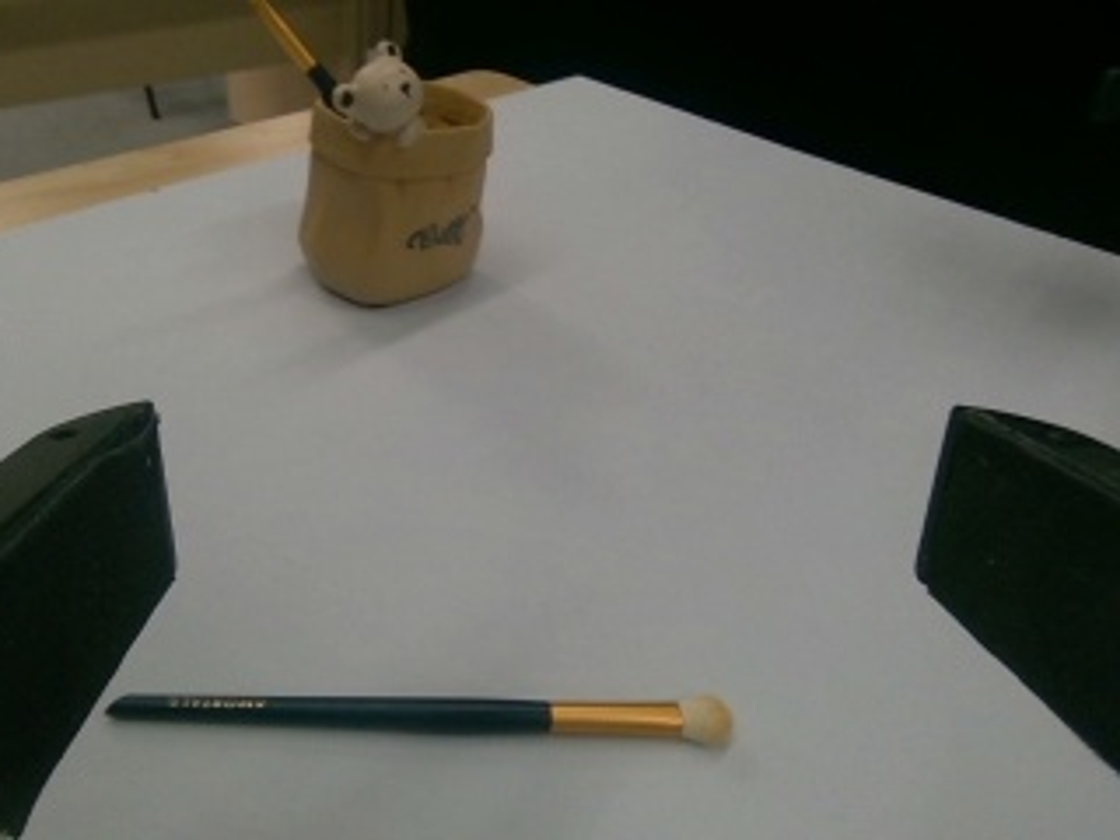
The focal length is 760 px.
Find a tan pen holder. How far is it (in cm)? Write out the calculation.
Position in the image: (390, 218)
Edges: (309, 185), (479, 202)
Size in pixels = √((479 - 309)² + (202 - 185)²) = 171 px
Physical size ≈ 7.4 cm
Distance = focal length × physical size / size in pixels = 760 × 7.4 / 171 = 32.9 cm
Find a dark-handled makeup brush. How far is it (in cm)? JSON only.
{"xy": [694, 719], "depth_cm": 19.5}
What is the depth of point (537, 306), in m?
0.356
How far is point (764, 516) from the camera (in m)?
0.265
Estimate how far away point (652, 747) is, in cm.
19.6
